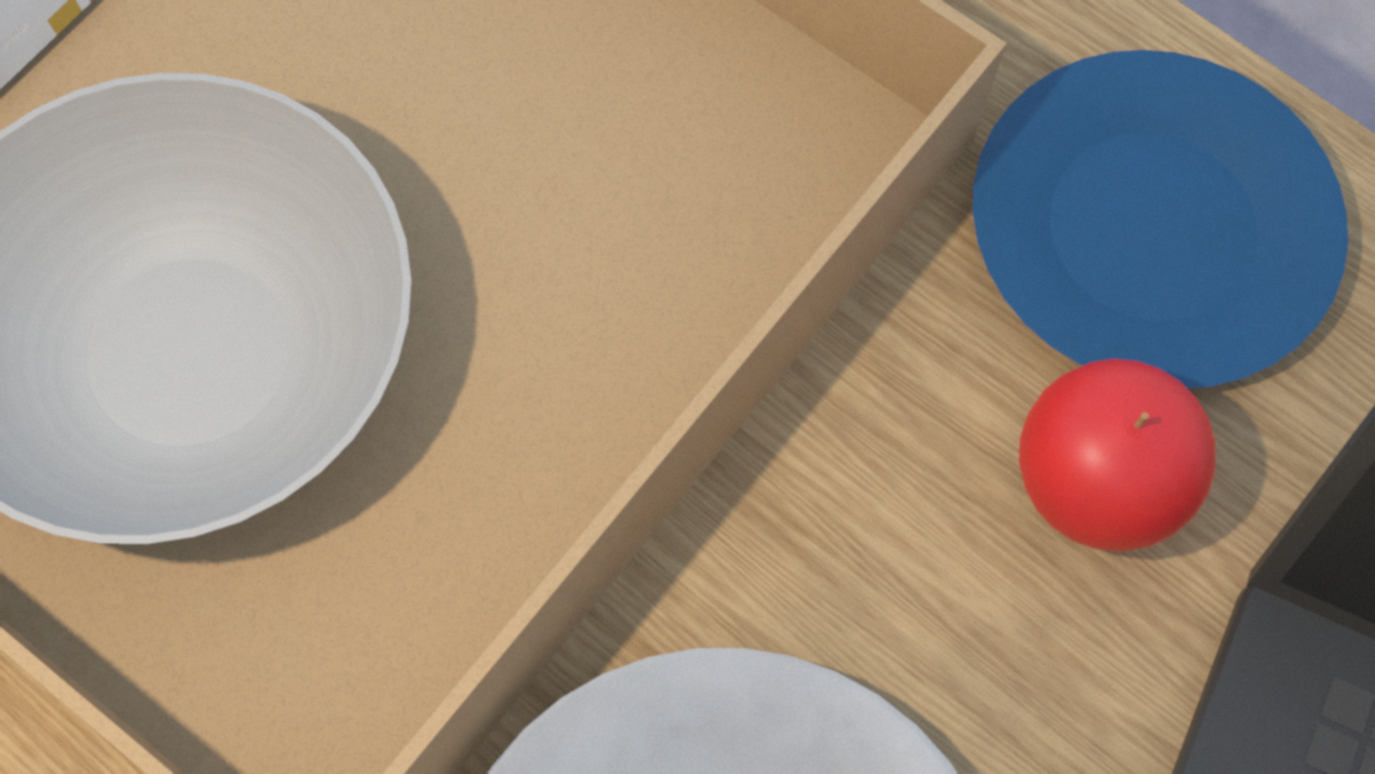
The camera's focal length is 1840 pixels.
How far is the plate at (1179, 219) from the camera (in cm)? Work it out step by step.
Physical size ≈ 15.1 cm
Edges: (976, 176), (1345, 255)
Size in pixels = √((1345 - 976)² + (255 - 176)²) = 377 px
Distance from the camera = focal length × physical size / size in pixels = 1840 × 15.1 / 377 = 73.7 cm
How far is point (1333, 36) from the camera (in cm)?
109.6
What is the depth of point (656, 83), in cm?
77.3
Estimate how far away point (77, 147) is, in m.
0.71
